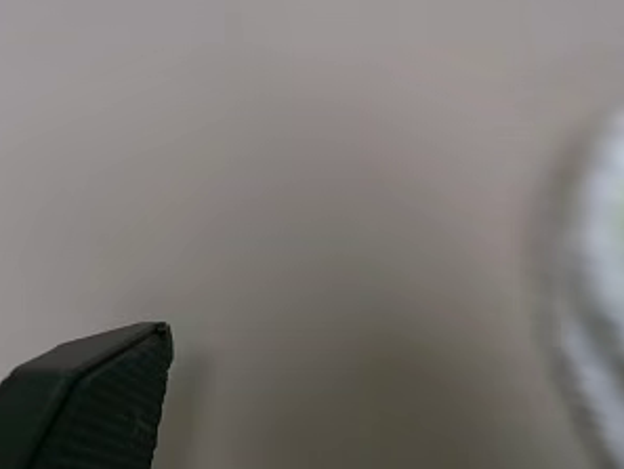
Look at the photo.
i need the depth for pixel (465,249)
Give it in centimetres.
14.1
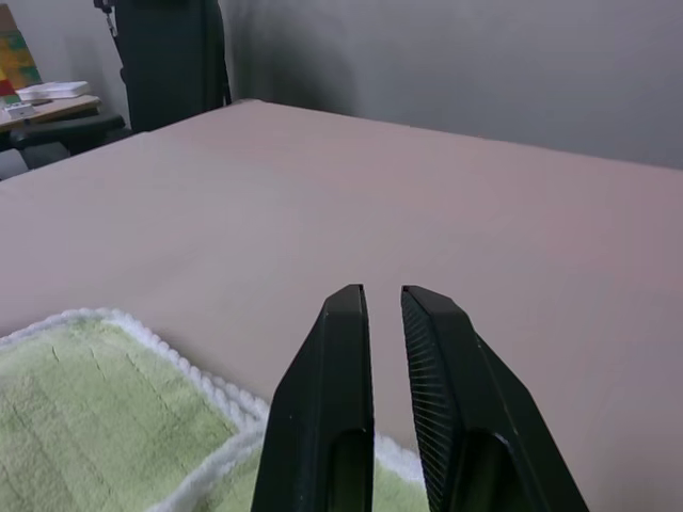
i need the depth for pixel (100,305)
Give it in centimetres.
27.3
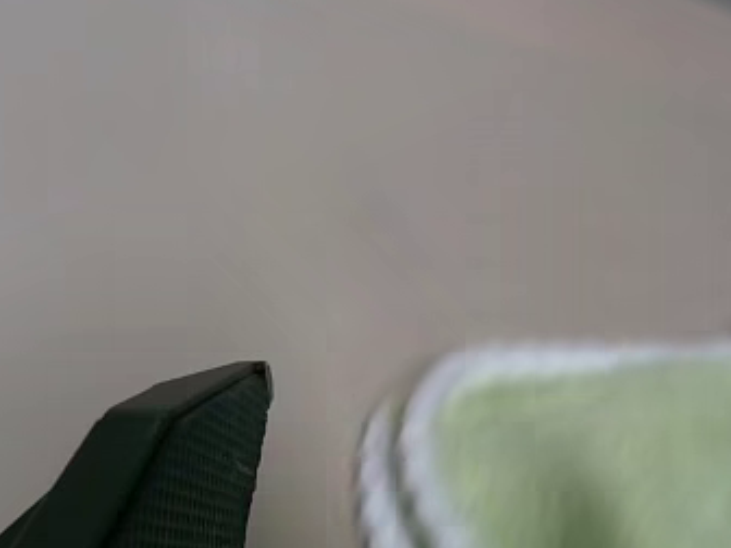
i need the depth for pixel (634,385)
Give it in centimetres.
24.3
